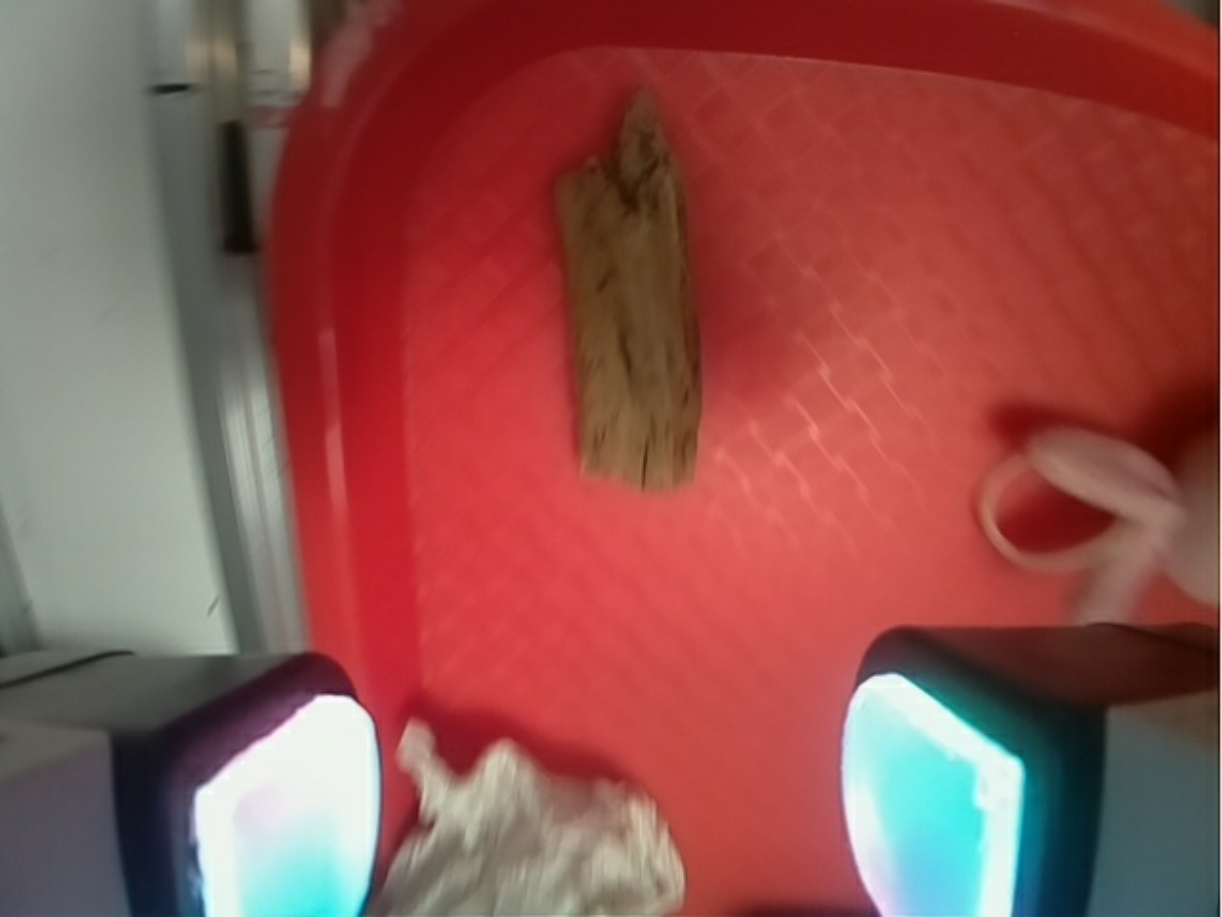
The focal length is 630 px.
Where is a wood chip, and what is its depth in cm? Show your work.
Position in the image: (631, 302)
Edges: (614, 137), (649, 490)
Size in pixels = √((649 - 614)² + (490 - 137)²) = 355 px
True size ≈ 6.5 cm
Depth = focal length × true size / size in pixels = 630 × 6.5 / 355 = 11.5 cm
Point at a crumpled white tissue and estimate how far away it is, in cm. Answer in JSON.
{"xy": [535, 841], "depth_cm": 14.1}
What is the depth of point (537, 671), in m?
0.150
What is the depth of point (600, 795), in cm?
15.2
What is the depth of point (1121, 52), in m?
0.100
